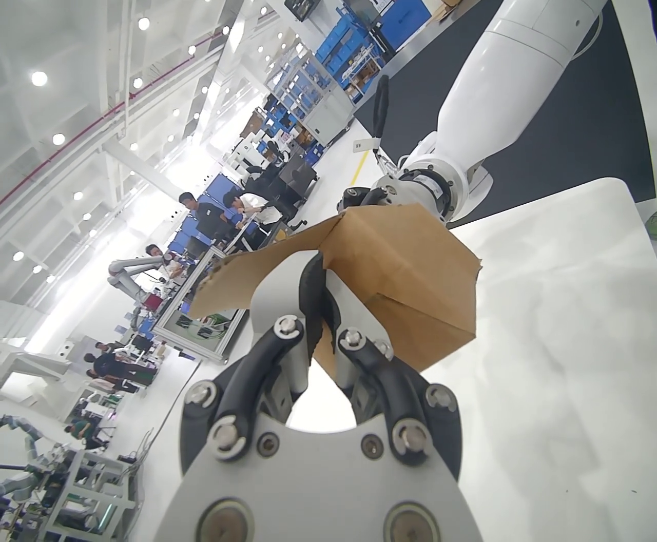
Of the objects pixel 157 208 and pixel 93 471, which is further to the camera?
pixel 157 208

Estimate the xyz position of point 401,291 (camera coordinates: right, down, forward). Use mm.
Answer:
(37, 8, 111)

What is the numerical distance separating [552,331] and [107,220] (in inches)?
312.59

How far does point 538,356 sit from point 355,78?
6.370 meters

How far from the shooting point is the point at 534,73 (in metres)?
0.194

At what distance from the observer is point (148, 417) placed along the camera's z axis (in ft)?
13.395

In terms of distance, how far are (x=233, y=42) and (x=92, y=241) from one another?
593.6 centimetres

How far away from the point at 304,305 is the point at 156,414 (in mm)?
5081

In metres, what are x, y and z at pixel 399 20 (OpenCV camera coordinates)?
(1.549, -4.914, 4.416)

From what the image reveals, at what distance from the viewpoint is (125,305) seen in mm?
5995

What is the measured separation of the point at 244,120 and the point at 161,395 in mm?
6693

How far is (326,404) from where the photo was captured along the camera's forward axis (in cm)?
51.2

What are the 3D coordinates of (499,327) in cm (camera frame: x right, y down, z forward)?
(25.7, 7.7, 34.1)

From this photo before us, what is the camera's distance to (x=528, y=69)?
0.633ft

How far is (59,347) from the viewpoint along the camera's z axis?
5346 millimetres

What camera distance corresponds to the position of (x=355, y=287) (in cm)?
12.2

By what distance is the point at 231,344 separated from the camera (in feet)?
10.258

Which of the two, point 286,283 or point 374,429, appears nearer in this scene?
point 374,429

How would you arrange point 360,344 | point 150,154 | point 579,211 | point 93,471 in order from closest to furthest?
point 360,344 → point 579,211 → point 93,471 → point 150,154

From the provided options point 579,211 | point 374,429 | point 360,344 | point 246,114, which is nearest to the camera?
point 374,429

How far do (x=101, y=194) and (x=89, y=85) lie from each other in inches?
92.86

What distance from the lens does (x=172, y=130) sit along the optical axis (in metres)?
5.901
